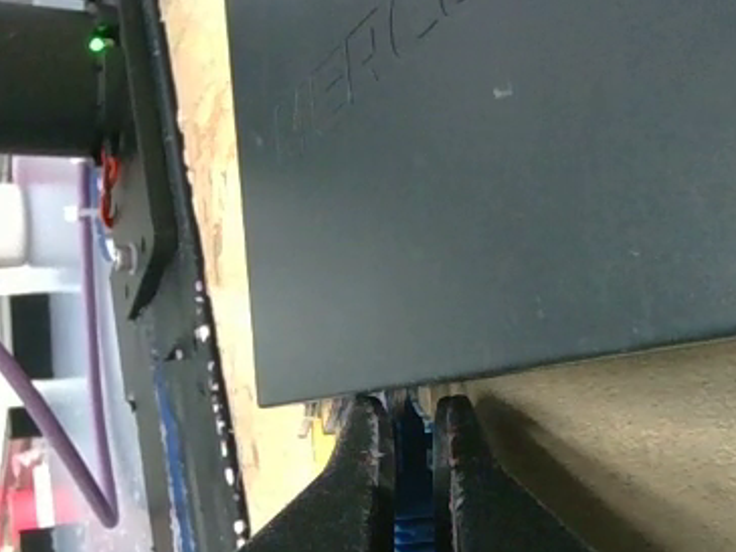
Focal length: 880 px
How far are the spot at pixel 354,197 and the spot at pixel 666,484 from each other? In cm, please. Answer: 6.2 cm
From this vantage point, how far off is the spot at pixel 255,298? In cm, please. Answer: 18.0 cm
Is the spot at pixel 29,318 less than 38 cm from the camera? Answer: no
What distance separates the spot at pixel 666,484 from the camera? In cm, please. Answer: 11.2 cm
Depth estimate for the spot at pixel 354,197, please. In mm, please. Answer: 137 mm
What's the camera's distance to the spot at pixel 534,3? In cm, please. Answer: 9.6 cm
